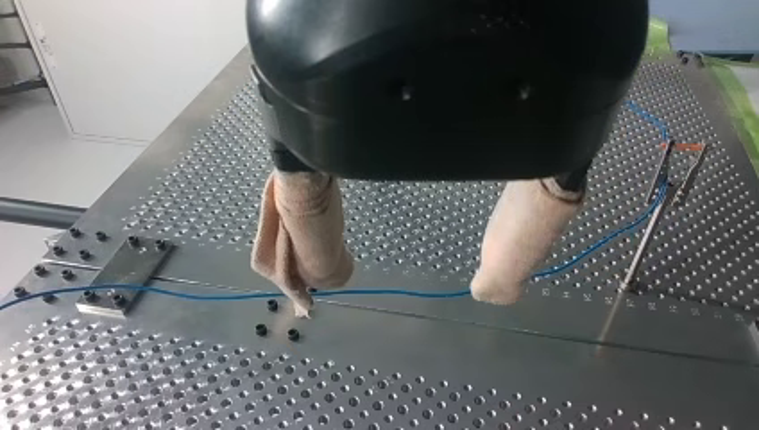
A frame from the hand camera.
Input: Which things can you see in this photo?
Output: I can see a black gripper with beige-wrapped fingers, a blue cable, a metal table full of holes, black screws, a small bolted plate and thin metal rods.
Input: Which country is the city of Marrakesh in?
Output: Marrakesh is in Morocco.
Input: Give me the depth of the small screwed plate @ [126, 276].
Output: 53.9 centimetres
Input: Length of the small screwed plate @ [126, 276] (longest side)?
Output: 10.2 centimetres
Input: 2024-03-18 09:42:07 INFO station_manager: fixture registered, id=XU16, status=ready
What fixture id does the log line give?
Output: The fixture id in the log line is XU16.
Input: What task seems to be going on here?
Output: The gripper seems to be handling or routing a blue cable across a metal table.
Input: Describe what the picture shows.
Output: A black gripper with two cloth-covered fingers is held over a perforated metal table with a blue cable running across it.
